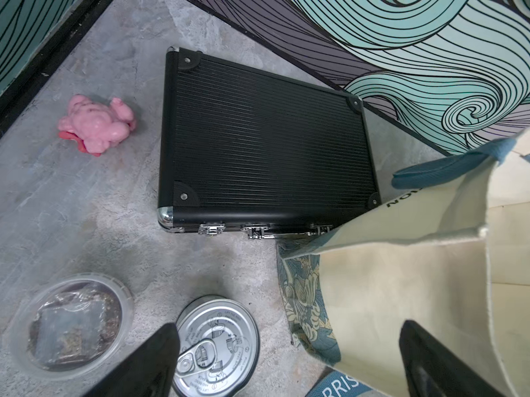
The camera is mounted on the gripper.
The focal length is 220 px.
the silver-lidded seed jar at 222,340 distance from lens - 18.8 cm
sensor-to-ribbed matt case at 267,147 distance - 27.7 cm
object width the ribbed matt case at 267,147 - 28.6 cm
